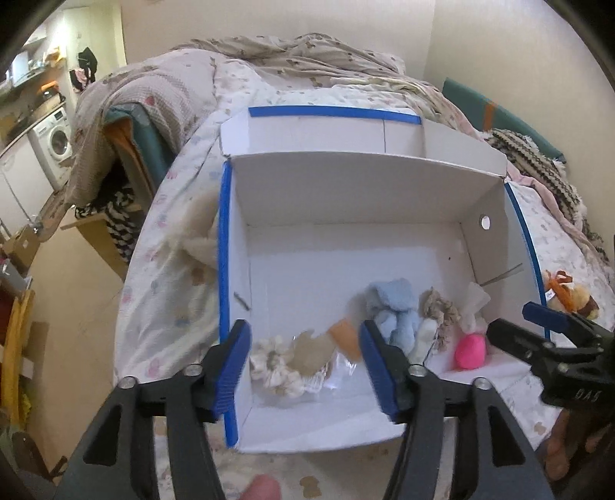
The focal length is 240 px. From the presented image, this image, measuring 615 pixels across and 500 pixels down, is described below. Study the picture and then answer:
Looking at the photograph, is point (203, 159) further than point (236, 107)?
No

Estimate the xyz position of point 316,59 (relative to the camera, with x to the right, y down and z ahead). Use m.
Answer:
(0.063, -1.107, 0.947)

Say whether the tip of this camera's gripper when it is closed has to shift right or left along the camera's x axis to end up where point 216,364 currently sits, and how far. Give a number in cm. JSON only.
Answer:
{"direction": "left", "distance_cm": 3.4}

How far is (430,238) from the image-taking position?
307 millimetres

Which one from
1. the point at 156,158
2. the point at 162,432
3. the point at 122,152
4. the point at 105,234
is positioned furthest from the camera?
the point at 105,234

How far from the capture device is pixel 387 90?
78.3 centimetres

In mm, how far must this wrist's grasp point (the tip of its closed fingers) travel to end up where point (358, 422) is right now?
104

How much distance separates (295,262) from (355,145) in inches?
10.17

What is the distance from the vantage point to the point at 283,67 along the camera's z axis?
94.8 centimetres

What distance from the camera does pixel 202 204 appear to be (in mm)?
275

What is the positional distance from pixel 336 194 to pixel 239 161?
110 mm

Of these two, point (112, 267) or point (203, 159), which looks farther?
point (112, 267)

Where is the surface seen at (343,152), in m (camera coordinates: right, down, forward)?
(0.033, -0.095, 0.190)

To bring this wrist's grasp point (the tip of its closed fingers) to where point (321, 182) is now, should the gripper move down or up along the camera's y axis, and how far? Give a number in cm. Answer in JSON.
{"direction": "up", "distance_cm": 11.3}

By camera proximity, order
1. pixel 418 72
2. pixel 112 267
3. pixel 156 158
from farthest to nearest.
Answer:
1. pixel 418 72
2. pixel 112 267
3. pixel 156 158

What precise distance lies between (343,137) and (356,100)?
540 millimetres

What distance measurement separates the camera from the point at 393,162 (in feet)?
0.662

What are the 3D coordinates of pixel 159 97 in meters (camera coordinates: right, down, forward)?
(-0.289, -0.327, 0.318)

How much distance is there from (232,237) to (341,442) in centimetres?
17.0

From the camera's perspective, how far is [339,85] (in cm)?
85.4

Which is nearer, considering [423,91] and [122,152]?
[122,152]

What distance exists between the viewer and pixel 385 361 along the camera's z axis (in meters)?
0.082

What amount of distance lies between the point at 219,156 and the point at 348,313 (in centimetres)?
41.8

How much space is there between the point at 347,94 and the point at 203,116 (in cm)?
61.1

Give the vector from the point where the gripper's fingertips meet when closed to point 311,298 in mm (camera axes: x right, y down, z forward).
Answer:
(7, 7, 136)

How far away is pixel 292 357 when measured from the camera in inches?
8.73

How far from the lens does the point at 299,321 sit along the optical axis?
0.257m
